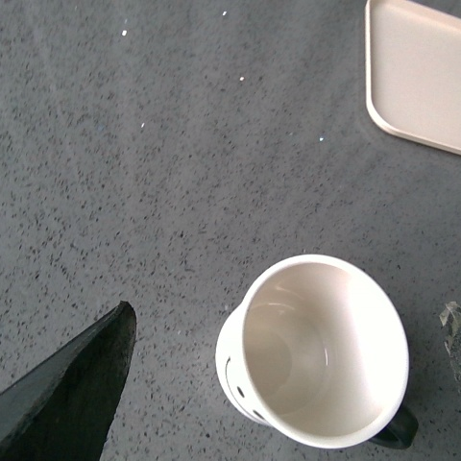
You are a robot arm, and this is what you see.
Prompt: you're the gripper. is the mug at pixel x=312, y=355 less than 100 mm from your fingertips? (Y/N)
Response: N

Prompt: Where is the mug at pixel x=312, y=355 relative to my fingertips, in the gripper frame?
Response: right by 33 mm, down by 139 mm, forward by 114 mm

